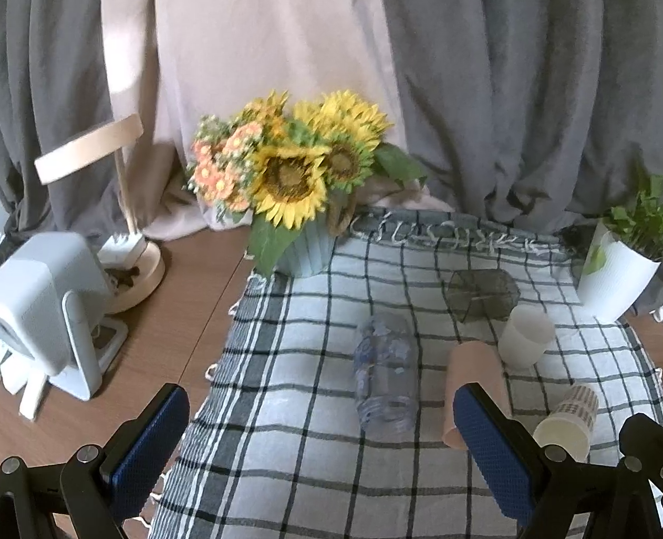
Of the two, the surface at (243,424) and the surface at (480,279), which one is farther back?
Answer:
The surface at (480,279)
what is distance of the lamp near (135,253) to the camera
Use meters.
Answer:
~0.497 metres
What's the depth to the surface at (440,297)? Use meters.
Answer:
~0.469 metres
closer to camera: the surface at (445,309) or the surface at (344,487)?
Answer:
The surface at (344,487)
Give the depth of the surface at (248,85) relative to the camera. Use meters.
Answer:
~0.431 metres
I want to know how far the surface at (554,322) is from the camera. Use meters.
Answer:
~0.423 metres
